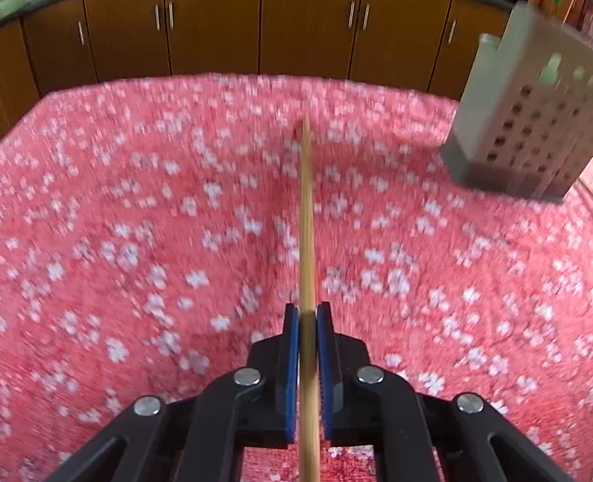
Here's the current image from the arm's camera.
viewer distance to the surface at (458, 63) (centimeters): 115.9
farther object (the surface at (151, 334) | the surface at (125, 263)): surface at (125, 263)
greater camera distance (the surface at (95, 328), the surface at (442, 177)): surface at (442, 177)
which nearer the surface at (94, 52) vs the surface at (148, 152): surface at (148, 152)
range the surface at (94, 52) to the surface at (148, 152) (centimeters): 135.1
